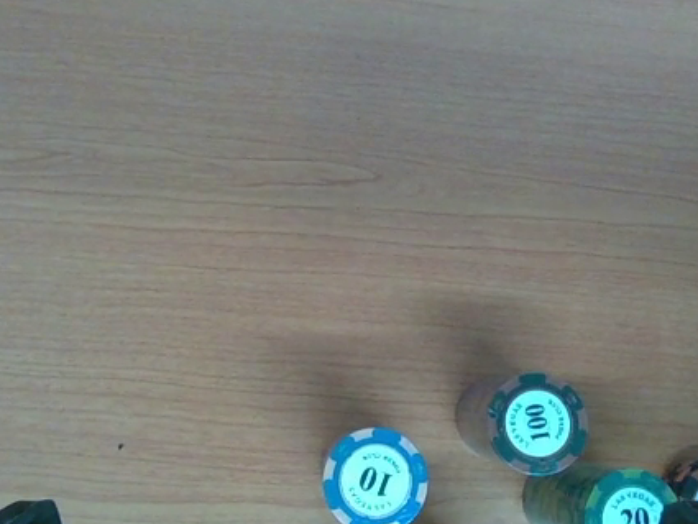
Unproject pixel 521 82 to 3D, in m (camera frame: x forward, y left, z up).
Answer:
(0.354, -0.094, 0.097)

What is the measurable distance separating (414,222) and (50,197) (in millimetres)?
186

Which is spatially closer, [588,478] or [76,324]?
[588,478]

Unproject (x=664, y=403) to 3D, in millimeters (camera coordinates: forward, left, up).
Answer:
(316, -159, -71)

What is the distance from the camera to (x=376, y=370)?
12.38 inches

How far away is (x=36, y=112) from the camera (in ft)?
1.112

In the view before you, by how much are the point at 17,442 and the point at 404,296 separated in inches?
7.85

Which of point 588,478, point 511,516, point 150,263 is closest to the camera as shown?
point 588,478

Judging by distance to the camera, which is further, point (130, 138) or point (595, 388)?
point (130, 138)

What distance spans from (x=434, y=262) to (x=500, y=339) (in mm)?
51

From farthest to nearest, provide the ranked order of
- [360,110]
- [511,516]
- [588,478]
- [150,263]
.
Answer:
1. [360,110]
2. [150,263]
3. [511,516]
4. [588,478]

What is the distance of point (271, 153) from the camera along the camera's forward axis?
1.112ft

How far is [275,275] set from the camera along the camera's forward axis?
1.062 feet

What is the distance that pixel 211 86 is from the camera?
34.7cm

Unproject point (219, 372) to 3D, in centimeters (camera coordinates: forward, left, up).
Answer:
(31.1, 6.3, -5.4)

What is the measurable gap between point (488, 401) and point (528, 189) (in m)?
0.135

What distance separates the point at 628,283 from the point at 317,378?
0.167m

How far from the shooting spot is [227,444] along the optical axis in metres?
0.303

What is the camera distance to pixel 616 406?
0.315 m

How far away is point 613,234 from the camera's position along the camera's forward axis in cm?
33.6

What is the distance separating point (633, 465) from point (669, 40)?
9.23 inches

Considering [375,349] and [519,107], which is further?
[519,107]

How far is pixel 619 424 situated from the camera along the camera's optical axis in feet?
1.025
